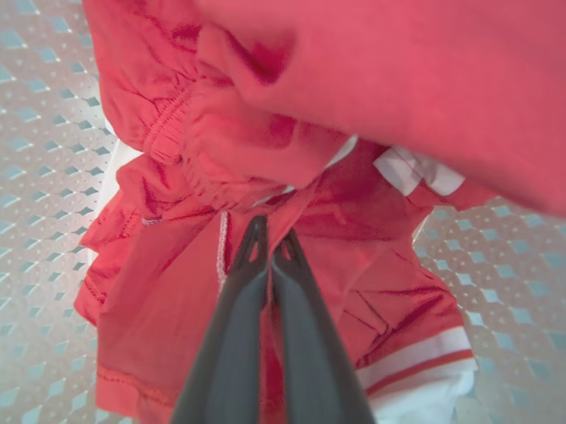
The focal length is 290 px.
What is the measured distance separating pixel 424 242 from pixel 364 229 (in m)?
0.059

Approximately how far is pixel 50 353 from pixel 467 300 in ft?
0.689

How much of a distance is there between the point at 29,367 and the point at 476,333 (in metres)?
0.209

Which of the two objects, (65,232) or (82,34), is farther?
(65,232)

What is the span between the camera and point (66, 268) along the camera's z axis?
0.172 metres

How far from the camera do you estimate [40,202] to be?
0.471 feet

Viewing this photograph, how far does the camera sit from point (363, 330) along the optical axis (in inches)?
5.45

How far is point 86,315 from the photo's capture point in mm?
165

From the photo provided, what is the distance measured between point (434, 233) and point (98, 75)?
19.7cm

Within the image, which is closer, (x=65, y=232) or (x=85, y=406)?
(x=85, y=406)

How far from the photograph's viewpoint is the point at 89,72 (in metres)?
0.134

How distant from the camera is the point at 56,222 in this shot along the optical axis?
0.522 feet

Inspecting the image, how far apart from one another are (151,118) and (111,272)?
9.5cm

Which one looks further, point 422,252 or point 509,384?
point 422,252

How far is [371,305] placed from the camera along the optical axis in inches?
5.56

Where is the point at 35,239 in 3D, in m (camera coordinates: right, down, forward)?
(-0.131, 0.015, 0.148)

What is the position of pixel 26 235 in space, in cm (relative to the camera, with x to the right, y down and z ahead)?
(-13.1, 1.2, 14.1)

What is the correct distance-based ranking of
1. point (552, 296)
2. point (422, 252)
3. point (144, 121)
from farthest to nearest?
point (422, 252) → point (144, 121) → point (552, 296)

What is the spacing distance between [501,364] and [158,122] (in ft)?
0.571

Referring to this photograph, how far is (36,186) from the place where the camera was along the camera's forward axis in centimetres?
13.7

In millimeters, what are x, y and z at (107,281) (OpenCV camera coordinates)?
(-103, 41, 168)

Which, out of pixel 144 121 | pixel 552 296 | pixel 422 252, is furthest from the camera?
pixel 422 252

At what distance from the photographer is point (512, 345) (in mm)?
110
